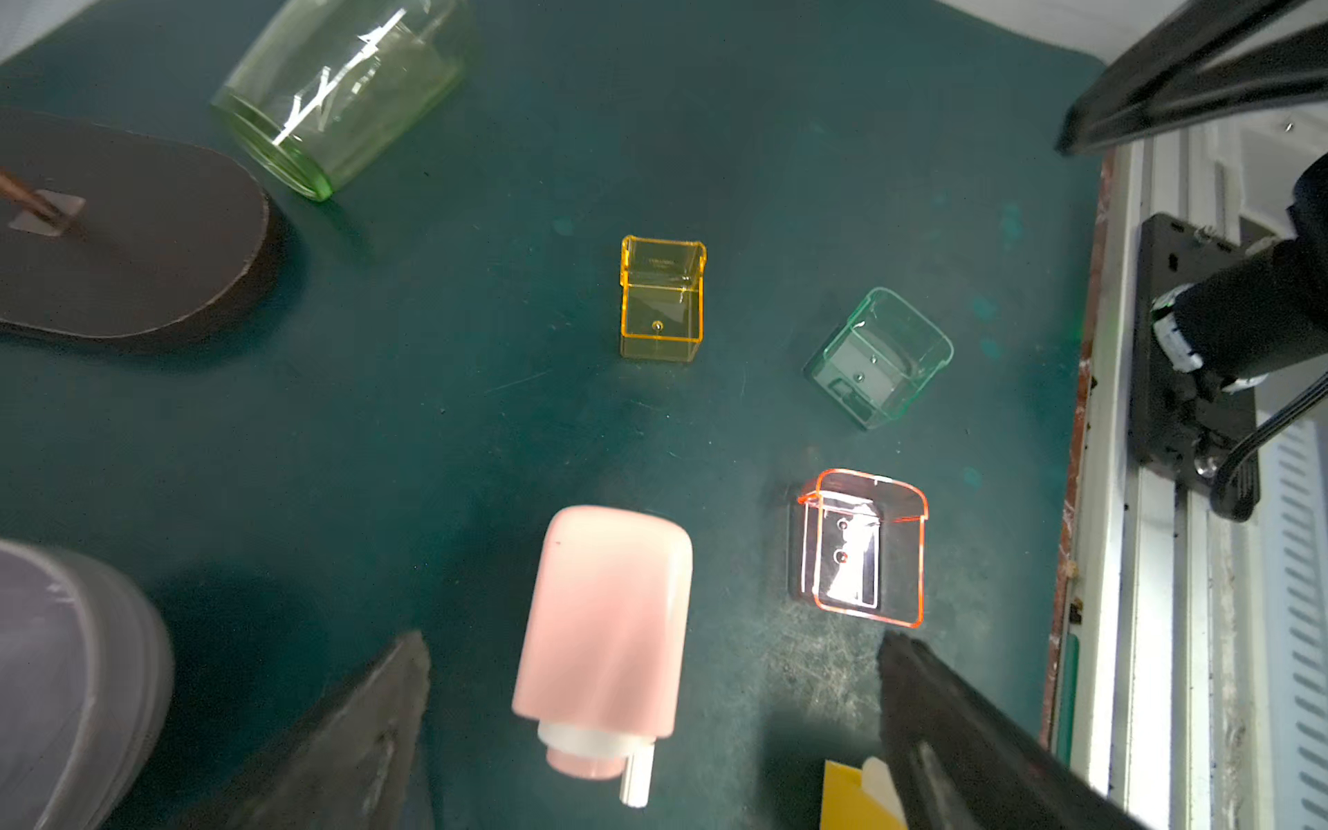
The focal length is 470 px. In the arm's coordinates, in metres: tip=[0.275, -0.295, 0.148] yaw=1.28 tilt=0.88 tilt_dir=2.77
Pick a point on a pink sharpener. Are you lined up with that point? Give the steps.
Pink sharpener: pixel (611, 618)
Where the gripper would land, going straight down: (639, 644)
Offset right in the image: about -0.010 m
Offset up in the image: about 0.008 m
Image right, in the arm's axes = (cos(yaw), sin(yaw)) = (cos(1.28), sin(1.28)) = (0.287, 0.958)
Image up, in the arm's axes = (-sin(yaw), cos(yaw)) = (-0.958, 0.287)
Move = offset right * image right + offset up * image up = -0.010 * (0.287, 0.958) + 0.008 * (-0.958, 0.287) = (-0.011, -0.007) m
Goal = tip + move = (0.275, -0.295) + (-0.011, -0.007) = (0.264, -0.302) m
Distance to move = sqrt((-0.011)^2 + (-0.007)^2) = 0.013 m
Lined up (within 0.02 m)? 0.013 < 0.02, so yes
